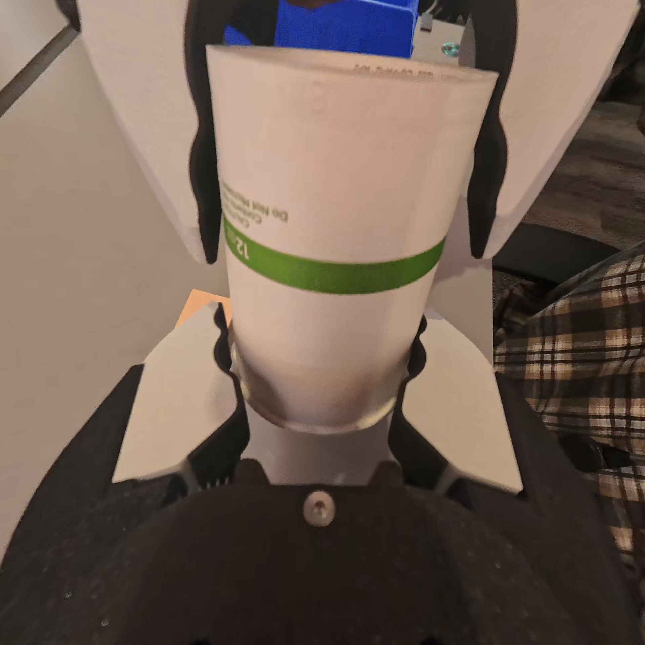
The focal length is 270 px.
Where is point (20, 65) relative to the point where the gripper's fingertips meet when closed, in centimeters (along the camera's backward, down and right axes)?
(-19.4, -31.1, -37.5)

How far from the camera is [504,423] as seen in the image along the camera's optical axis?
70mm

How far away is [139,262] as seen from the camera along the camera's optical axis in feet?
0.862

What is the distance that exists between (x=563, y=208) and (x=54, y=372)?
1.915 m

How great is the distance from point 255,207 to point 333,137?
0.023 m

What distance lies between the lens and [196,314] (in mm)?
109

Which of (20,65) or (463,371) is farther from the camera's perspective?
(20,65)

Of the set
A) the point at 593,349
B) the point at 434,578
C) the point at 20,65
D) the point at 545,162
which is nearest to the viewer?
the point at 434,578

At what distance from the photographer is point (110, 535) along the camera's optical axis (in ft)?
0.158

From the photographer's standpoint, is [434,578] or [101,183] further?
[101,183]

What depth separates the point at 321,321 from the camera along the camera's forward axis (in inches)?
2.90

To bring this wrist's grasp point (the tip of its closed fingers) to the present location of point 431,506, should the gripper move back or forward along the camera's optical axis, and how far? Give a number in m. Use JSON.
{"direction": "back", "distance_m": 0.094}

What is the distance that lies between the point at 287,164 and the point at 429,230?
0.116ft

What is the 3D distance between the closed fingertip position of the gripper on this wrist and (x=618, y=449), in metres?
0.292

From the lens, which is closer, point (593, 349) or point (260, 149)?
point (260, 149)

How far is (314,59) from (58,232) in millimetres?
324

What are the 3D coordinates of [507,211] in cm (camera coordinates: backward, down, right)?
(-7.4, -3.0, 5.1)

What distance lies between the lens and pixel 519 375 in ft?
1.051

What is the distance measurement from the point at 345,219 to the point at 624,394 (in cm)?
32.9

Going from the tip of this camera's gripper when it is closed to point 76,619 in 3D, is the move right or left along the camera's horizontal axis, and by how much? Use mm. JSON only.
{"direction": "left", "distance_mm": 33}

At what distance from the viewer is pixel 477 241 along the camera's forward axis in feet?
0.290

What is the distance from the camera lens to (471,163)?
296 millimetres

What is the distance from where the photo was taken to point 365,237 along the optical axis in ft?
0.195

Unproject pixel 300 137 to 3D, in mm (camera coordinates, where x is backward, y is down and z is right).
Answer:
(-49, -33, -4)

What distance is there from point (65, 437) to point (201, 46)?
0.893 ft

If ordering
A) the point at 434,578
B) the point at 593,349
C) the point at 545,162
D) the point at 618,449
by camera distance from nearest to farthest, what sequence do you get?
the point at 434,578, the point at 545,162, the point at 618,449, the point at 593,349

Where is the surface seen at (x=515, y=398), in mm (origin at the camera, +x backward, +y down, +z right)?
(-77, 22, 55)
